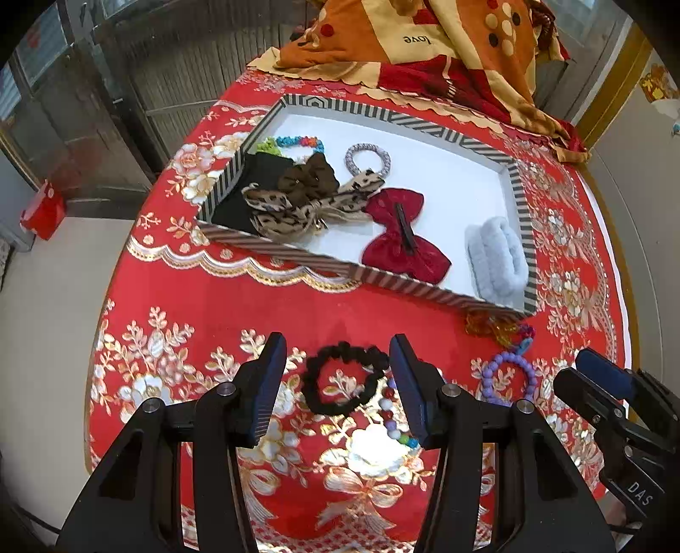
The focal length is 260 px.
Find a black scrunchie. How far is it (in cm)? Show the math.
Location: (345, 352)
Edge pixels: (303, 374), (377, 384)
Size in pixels = √((377 − 303)² + (384 − 374)²) = 75 px
True size ≈ 5.9 cm
Depth = focal length × true size / size in pixels = 260 × 5.9 / 75 = 20.5 cm
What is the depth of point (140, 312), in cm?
20.7
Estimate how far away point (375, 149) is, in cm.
29.2
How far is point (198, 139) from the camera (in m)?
0.286
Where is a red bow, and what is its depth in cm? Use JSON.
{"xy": [400, 252], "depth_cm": 22.9}
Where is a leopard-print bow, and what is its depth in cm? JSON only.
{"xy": [279, 221], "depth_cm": 20.2}
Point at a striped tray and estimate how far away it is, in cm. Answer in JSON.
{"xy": [475, 150], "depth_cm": 29.0}
